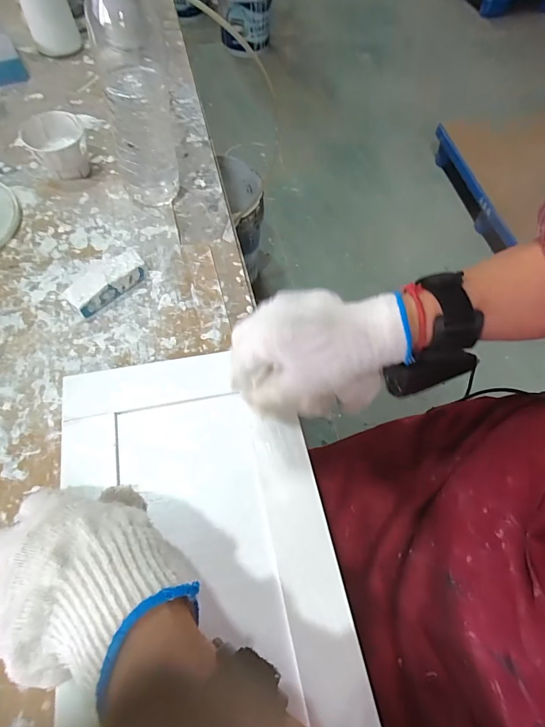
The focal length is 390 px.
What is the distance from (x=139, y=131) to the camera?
36.4cm

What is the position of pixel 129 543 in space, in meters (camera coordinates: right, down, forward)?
(-0.067, 0.085, 0.186)

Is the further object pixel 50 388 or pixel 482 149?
pixel 482 149

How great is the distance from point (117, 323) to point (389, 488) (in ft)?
0.971

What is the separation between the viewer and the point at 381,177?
6.011 feet

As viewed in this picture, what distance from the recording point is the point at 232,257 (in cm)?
41.0

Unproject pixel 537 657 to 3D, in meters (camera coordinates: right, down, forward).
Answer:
(0.149, 0.164, 0.216)

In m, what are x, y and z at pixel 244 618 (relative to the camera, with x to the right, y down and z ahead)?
(-0.018, 0.161, 0.247)

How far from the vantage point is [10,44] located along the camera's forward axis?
1.786 ft

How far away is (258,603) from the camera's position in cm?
25.2

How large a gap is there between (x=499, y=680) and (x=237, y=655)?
7.22 inches

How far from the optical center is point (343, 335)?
254 mm

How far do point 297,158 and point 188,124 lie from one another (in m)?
1.357

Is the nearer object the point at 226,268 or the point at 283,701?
the point at 283,701

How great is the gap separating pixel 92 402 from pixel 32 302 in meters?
0.131

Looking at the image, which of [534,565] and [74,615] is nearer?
[74,615]

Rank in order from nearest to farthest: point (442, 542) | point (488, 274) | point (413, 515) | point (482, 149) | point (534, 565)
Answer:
point (534, 565) → point (488, 274) → point (442, 542) → point (413, 515) → point (482, 149)

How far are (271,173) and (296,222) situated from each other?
274 millimetres

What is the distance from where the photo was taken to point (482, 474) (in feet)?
0.949

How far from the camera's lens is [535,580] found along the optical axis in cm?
22.6

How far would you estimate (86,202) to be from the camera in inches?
16.90

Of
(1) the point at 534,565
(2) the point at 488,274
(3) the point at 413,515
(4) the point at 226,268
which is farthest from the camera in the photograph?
(4) the point at 226,268

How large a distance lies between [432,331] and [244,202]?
3.612ft
